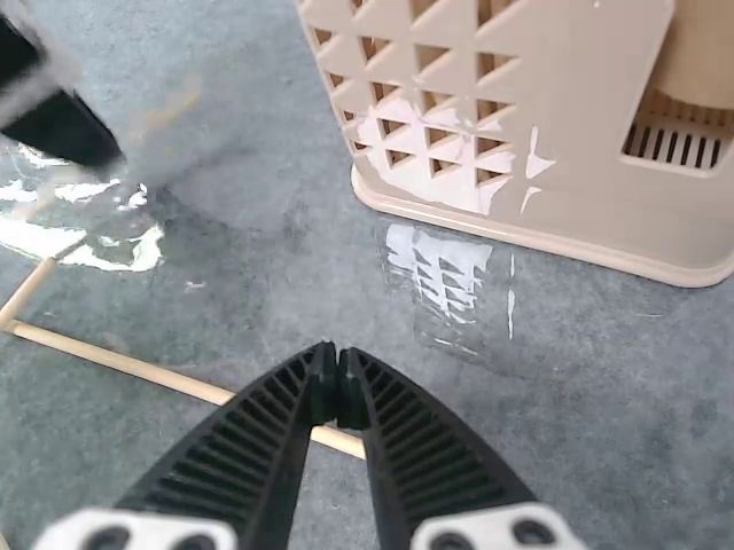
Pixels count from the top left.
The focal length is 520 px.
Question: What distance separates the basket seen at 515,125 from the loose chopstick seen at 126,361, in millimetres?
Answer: 165 mm

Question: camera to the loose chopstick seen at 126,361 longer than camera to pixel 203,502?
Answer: Yes

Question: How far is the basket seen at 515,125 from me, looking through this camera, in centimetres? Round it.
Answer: 14 cm

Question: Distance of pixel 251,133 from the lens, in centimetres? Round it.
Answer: 24 cm

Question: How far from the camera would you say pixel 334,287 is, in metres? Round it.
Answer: 0.20 m

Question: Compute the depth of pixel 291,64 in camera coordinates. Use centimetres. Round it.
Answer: 26 cm

